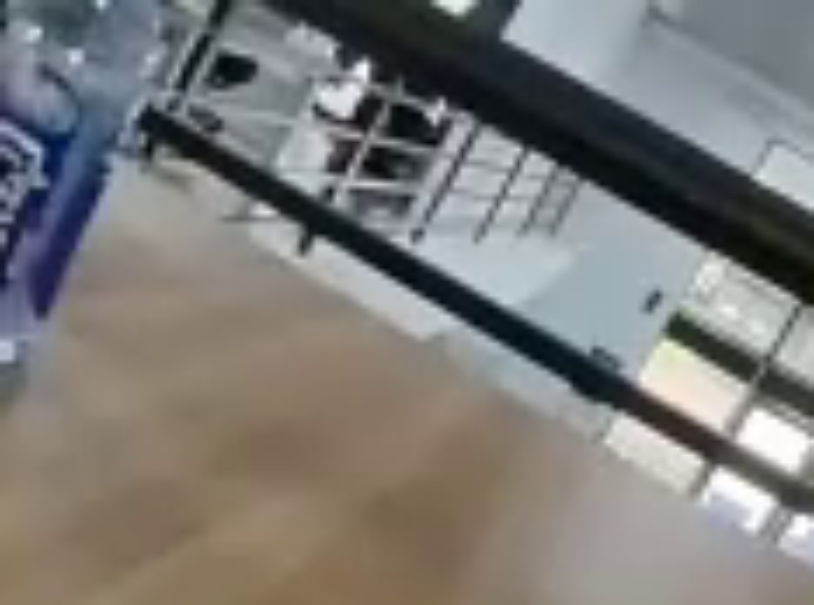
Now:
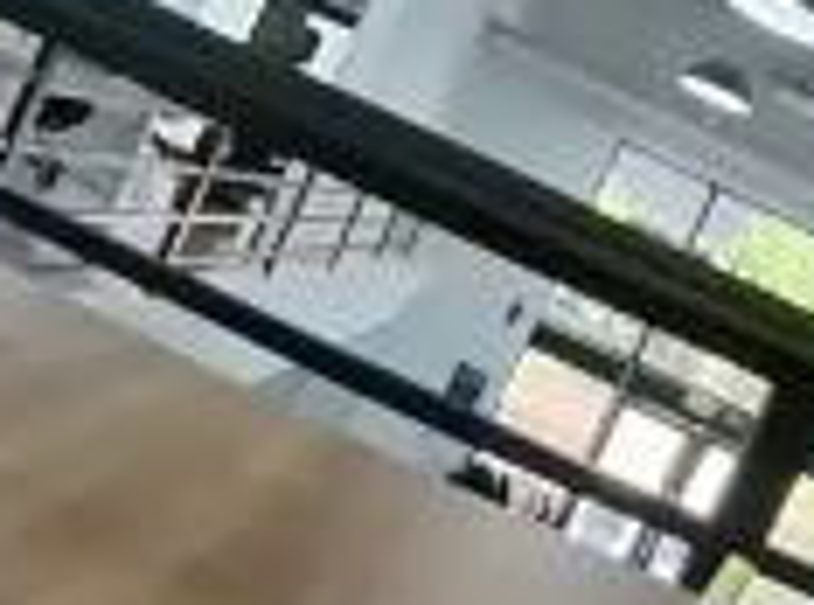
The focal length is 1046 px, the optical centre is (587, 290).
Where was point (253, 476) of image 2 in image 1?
[431, 421]
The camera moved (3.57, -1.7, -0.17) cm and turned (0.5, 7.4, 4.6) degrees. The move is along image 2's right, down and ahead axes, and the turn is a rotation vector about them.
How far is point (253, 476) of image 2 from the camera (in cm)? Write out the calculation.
Match in image 1: (431, 421)
Lens distortion: too large to triangulate
Depth by eye: about 67.7 cm
